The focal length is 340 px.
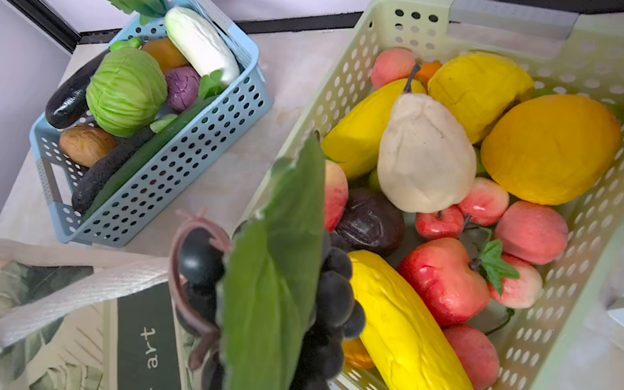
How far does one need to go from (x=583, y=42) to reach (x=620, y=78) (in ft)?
0.123

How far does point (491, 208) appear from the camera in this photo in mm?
297

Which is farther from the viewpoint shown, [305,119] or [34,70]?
[34,70]

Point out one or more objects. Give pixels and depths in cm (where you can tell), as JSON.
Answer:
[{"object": "grapes", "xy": [337, 301]}, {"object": "green basket", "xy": [550, 326], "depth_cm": 23.8}]

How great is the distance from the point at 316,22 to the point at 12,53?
1.829 feet

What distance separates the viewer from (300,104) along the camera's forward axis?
409 mm

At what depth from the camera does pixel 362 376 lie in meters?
0.276

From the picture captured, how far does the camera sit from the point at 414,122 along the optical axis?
264mm

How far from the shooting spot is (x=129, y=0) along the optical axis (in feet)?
1.276

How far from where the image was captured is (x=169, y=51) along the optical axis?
0.417 meters

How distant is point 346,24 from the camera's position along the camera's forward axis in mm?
439

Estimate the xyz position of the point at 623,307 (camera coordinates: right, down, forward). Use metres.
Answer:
(0.193, 0.067, 0.271)

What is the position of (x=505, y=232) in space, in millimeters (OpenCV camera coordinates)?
(137, 25, 291)

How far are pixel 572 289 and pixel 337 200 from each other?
5.71 inches

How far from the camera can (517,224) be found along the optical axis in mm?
285

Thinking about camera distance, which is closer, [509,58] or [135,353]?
[135,353]

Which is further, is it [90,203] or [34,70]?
[34,70]
